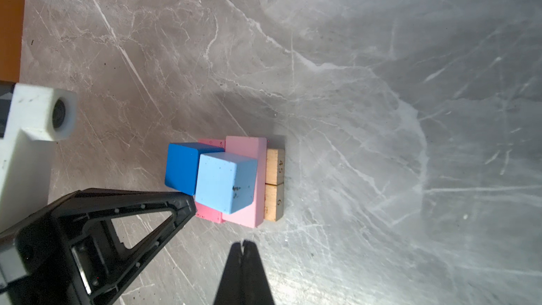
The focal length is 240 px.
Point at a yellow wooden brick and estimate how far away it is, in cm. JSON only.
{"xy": [275, 154], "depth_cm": 17.8}
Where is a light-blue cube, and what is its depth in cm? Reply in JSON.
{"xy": [226, 173], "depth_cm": 14.5}
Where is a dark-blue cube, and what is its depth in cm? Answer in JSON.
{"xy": [184, 154], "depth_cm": 16.5}
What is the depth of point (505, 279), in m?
0.12
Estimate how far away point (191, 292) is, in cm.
23.1
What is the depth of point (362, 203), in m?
0.16
